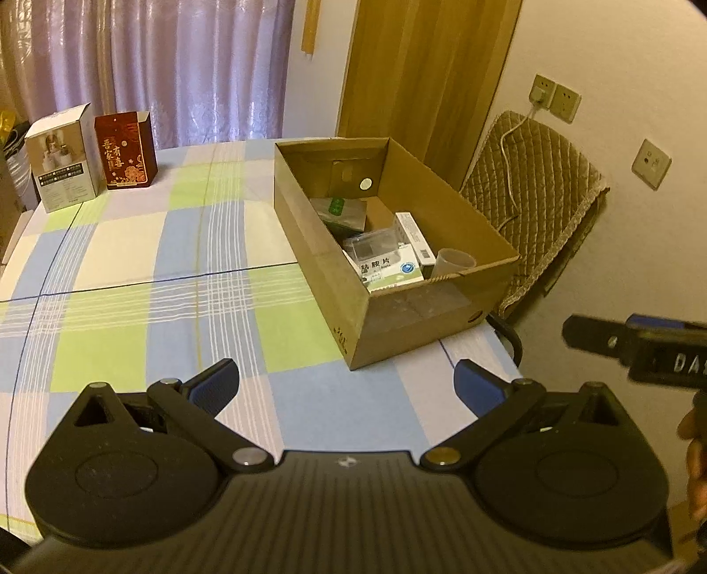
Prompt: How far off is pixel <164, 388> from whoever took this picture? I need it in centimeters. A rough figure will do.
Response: 8 cm

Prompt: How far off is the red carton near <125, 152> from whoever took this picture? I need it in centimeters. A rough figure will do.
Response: 50 cm

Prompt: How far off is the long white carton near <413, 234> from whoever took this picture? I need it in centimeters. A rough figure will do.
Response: 50 cm

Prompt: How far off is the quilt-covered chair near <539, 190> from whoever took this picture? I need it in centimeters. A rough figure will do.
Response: 73 cm

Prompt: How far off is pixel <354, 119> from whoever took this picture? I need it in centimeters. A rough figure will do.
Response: 81 cm

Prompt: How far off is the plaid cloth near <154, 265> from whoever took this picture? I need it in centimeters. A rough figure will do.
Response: 44 cm

